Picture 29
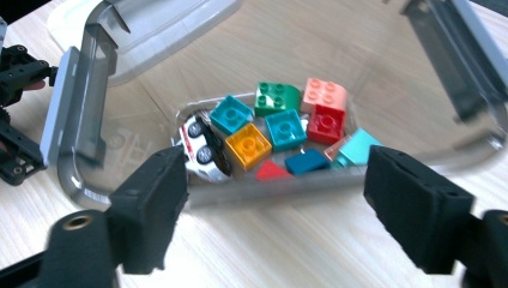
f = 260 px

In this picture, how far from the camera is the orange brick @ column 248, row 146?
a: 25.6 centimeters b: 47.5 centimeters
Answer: a: 25.6 centimeters
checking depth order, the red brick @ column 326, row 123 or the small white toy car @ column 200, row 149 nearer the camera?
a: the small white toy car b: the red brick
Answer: a: the small white toy car
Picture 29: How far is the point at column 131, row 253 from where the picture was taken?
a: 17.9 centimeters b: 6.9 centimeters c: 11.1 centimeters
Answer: b: 6.9 centimeters
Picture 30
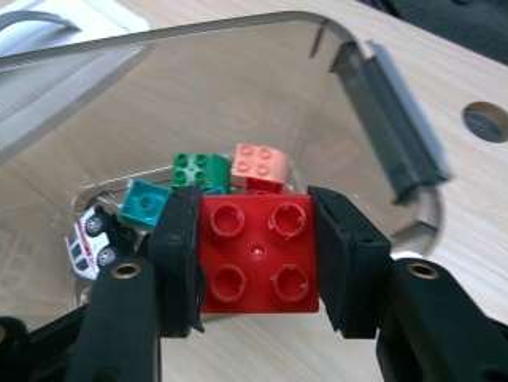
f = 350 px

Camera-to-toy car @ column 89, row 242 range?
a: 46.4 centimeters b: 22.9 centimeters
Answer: b: 22.9 centimeters
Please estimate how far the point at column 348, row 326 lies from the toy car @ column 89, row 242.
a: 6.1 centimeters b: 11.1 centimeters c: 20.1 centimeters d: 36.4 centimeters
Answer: c: 20.1 centimeters
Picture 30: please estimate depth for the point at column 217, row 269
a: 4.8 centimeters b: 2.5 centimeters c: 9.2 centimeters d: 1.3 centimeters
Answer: c: 9.2 centimeters
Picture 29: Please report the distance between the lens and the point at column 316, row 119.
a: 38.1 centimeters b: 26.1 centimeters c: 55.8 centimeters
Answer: b: 26.1 centimeters
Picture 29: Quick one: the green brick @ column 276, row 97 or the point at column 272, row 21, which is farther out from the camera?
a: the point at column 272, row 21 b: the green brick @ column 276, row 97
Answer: a: the point at column 272, row 21
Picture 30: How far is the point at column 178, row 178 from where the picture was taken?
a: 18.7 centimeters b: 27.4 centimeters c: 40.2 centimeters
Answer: b: 27.4 centimeters
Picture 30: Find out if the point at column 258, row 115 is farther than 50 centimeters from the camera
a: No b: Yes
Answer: a: No
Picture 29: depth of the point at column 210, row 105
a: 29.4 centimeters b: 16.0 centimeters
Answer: a: 29.4 centimeters
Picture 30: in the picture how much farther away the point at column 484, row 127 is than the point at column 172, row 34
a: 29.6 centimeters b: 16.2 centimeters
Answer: b: 16.2 centimeters
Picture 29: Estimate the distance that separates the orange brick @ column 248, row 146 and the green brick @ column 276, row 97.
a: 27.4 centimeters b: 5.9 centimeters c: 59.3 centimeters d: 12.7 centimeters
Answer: b: 5.9 centimeters
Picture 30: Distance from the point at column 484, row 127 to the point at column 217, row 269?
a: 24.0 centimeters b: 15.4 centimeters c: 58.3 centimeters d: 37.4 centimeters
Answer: d: 37.4 centimeters
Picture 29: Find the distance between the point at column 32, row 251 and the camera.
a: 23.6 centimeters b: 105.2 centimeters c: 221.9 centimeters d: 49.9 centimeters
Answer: a: 23.6 centimeters
